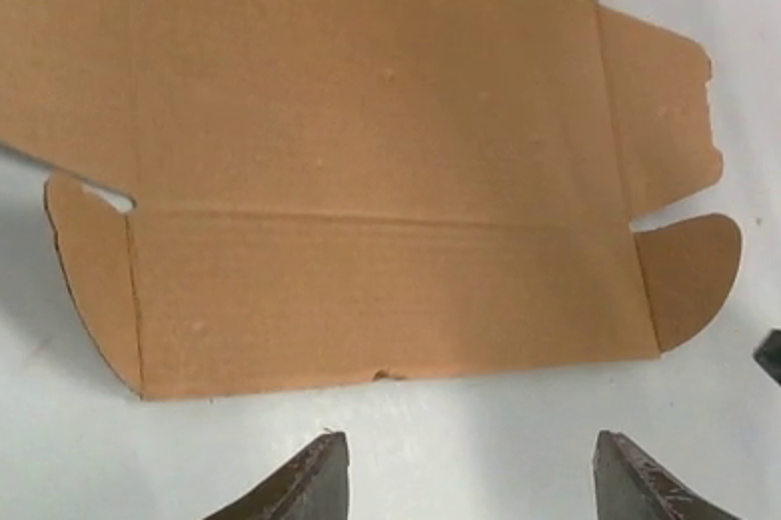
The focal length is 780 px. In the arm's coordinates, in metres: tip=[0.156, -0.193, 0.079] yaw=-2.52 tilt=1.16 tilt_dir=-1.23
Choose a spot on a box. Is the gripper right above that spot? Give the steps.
Box: pixel (352, 151)
Where the gripper would land: (327, 453)
Offset right in the image: about 0.003 m
Offset up in the image: about 0.086 m
Image right, in the arm's axes = (cos(yaw), sin(yaw)) = (cos(-2.52), sin(-2.52)) = (-0.813, -0.582)
Image up, in the arm's axes = (-sin(yaw), cos(yaw)) = (0.582, -0.813)
Move = offset right * image right + offset up * image up = 0.003 * (-0.813, -0.582) + 0.086 * (0.582, -0.813) = (0.048, -0.072) m
Goal = tip + move = (0.156, -0.193) + (0.048, -0.072) = (0.204, -0.265) m
Distance to move = sqrt(0.048^2 + (-0.072)^2) = 0.087 m
Lined up (within 0.02 m)? 0.087 >= 0.02, so no
